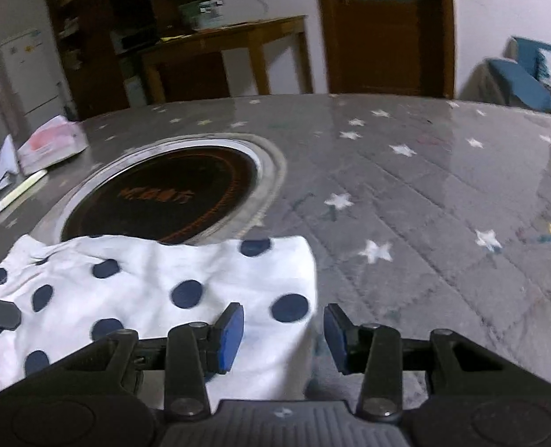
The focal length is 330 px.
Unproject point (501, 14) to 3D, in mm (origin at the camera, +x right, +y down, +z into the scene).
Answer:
(1340, -1271, 1313)

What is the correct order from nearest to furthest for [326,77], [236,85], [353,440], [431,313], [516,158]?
[353,440]
[431,313]
[516,158]
[326,77]
[236,85]

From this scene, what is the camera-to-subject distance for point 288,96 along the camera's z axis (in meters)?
0.560

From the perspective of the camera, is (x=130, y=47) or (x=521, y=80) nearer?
(x=521, y=80)

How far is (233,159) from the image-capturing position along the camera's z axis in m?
0.392

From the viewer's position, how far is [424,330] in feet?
0.540

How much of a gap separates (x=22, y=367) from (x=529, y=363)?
295 millimetres

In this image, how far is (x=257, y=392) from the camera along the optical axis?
0.406ft

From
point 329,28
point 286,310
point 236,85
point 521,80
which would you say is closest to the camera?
point 286,310

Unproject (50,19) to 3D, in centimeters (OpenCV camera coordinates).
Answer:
(-275.0, -249.6, 270.3)

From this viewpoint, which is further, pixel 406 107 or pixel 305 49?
pixel 305 49

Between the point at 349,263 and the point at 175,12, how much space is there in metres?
3.036

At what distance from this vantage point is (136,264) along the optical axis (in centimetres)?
19.7

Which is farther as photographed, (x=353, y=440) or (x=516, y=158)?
(x=516, y=158)

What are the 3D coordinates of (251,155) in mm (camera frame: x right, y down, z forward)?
(-29, -83, 392)

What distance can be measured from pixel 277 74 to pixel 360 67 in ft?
2.024

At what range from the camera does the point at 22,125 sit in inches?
100.32

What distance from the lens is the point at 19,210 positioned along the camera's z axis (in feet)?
1.326

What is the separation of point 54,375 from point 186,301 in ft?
0.360

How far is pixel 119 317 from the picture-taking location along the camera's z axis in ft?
0.516

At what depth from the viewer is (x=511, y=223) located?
0.712ft

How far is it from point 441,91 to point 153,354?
232.2 centimetres

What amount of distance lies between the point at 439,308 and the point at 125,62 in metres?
4.171
